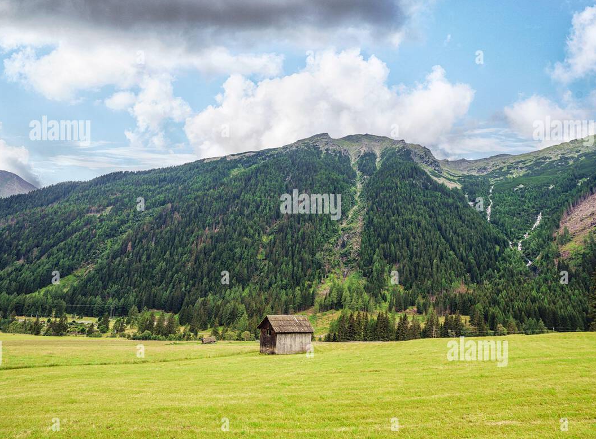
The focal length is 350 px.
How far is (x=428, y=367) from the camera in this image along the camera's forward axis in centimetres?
3219

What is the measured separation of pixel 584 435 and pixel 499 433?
3214mm

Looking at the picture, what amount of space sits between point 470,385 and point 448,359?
44.6 ft

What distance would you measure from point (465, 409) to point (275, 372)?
2139 centimetres

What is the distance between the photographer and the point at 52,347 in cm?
6315

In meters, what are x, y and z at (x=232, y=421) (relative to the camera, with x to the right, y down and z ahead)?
(-3.39, 10.58, 18.07)

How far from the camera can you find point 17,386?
3001 cm

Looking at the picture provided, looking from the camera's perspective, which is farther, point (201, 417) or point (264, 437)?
point (201, 417)

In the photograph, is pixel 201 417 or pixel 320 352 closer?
pixel 201 417

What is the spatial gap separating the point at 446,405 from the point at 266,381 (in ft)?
52.2

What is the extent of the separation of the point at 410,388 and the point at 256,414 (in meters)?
11.3

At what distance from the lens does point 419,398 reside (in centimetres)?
2113

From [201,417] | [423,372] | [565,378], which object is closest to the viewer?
[201,417]

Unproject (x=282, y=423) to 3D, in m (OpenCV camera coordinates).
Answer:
(-0.77, 10.32, 17.34)

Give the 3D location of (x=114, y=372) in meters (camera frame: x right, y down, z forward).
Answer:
(-19.72, 16.61, 37.96)

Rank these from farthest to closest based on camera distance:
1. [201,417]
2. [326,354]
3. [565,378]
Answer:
[326,354] > [565,378] > [201,417]

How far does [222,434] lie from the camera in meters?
16.1

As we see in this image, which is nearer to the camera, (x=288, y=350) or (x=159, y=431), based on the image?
(x=159, y=431)

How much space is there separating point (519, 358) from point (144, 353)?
52.6 metres

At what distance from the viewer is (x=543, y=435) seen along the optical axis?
14.3 meters

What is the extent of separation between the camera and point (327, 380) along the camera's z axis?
2901cm

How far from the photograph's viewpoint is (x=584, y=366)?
87.4 ft

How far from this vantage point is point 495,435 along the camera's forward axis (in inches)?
568
